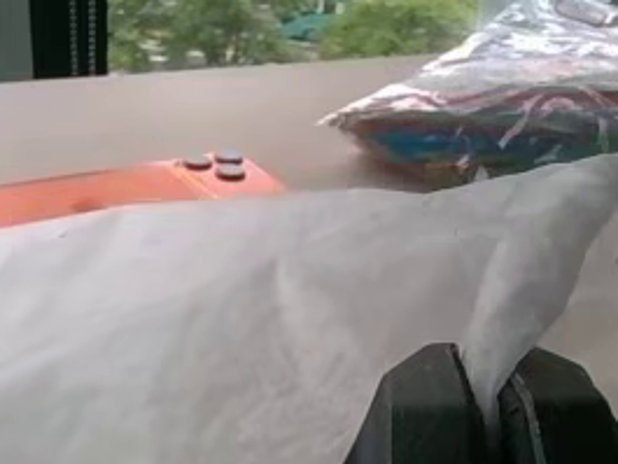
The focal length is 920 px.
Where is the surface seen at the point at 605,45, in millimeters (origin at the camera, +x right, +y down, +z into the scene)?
(207, -130, 645)

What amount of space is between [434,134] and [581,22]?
0.869 feet

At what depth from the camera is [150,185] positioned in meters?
0.460

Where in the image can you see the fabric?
(59, 451)

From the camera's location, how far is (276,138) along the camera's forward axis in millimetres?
579

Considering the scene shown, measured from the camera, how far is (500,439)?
3.04 inches

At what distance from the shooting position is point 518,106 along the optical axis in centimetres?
52.1

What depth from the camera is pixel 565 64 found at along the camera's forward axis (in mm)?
590

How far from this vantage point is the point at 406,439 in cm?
7.2

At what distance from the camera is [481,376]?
8.4cm

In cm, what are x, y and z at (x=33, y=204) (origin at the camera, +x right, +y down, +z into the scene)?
(-12.3, -1.2, 43.1)

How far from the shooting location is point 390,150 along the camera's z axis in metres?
0.534
